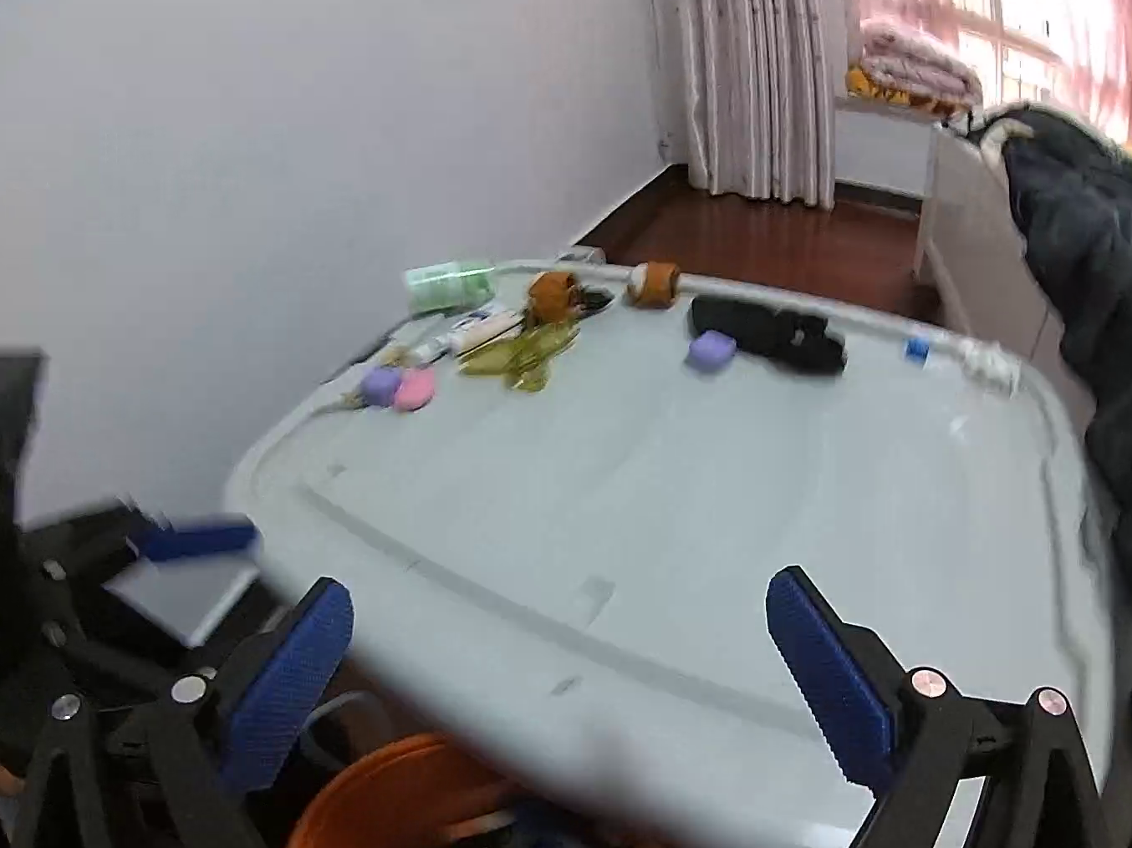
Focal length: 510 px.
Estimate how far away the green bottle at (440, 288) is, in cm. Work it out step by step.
Physical span ≈ 9.2 cm
Endpoints: (407, 293), (495, 282)
Span in the image = √((495 − 407)² + (293 − 282)²) = 89 px
Depth = focal length × physical span ÷ span in the image = 510 × 9.2 ÷ 89 = 52.7 cm
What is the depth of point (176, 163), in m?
0.404
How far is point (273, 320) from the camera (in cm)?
60.5
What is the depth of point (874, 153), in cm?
148.9
